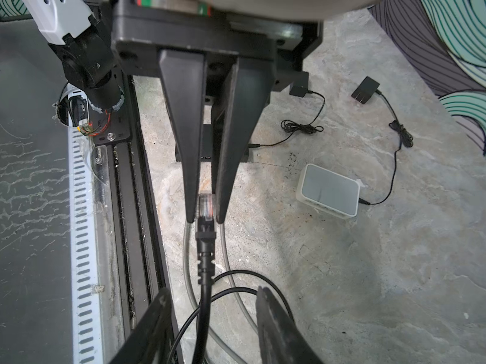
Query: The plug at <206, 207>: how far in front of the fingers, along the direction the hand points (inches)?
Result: Approx. 1.4 in
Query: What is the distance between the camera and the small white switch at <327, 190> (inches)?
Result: Approx. 15.0 in
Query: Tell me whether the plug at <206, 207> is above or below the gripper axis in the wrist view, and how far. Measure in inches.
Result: 0.9 in up
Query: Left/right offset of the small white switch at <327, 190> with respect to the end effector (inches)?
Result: 8.4 in to the right
